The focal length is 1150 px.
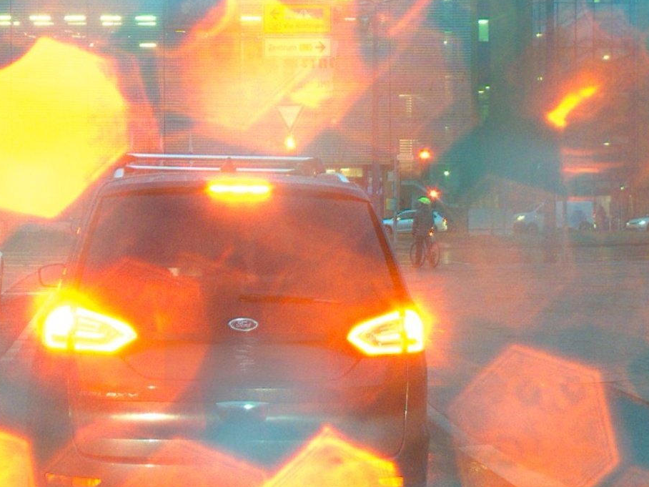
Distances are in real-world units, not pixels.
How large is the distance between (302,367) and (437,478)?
706mm

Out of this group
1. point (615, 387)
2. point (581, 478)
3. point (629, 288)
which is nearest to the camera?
point (581, 478)

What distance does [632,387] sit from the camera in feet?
33.9

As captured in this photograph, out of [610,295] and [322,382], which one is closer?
[322,382]

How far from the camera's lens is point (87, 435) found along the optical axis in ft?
15.1

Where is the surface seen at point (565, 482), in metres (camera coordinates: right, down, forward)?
(1.42, 1.35, 7.06)

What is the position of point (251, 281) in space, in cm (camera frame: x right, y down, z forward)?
(-30, 15, 471)

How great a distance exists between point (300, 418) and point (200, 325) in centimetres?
54

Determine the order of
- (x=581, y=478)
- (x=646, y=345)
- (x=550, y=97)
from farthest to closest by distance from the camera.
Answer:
(x=550, y=97) → (x=646, y=345) → (x=581, y=478)

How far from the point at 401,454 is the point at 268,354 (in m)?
0.68

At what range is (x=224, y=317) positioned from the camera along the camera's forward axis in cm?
470

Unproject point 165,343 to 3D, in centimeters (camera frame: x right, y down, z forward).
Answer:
(-64, 39, 465)

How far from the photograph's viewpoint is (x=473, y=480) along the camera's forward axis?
4.81 meters

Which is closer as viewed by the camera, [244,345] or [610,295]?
[244,345]

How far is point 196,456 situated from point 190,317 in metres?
0.54

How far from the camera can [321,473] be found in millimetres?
4701

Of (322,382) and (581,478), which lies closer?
(322,382)

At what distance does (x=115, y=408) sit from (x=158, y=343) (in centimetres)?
30

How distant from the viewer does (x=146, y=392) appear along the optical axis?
182 inches

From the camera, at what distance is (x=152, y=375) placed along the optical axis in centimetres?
459

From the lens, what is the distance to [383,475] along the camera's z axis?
480cm

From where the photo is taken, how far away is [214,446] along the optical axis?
15.1 ft

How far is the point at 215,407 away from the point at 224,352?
214 millimetres
